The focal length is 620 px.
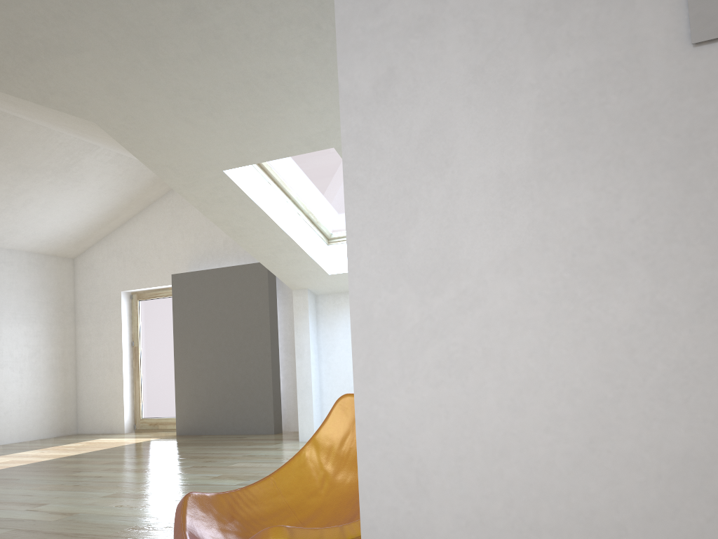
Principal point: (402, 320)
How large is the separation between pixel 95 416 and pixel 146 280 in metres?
2.28

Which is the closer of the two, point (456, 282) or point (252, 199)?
point (456, 282)

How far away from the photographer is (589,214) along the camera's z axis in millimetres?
648

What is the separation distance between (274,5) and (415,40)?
3.36 meters

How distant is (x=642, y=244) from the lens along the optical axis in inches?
24.7

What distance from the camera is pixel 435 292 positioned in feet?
2.33

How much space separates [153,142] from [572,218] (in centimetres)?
492

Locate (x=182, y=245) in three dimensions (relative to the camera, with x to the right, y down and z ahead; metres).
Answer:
(-3.21, -1.11, 9.09)

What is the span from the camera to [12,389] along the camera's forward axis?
29.0 feet

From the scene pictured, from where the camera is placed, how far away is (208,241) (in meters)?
8.91

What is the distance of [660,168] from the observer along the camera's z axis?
0.62 metres

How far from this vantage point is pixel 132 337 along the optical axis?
9.64 m

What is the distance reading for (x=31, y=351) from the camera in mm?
9139

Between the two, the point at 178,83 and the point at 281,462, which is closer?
the point at 178,83

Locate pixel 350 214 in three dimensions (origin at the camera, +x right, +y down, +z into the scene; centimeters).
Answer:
(-6, -13, 76)

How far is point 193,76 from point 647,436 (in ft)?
14.2

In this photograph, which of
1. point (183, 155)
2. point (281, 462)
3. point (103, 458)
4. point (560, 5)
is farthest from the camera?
point (103, 458)

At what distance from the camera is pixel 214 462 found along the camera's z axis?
575cm

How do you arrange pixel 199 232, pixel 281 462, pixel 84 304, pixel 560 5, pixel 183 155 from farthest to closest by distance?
pixel 84 304, pixel 199 232, pixel 281 462, pixel 183 155, pixel 560 5

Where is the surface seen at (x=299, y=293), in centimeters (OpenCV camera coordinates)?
(-118, -32, 710)

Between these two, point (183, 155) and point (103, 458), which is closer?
point (183, 155)

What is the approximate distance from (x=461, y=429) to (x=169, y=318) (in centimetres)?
942

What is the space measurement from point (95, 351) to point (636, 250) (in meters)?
10.3
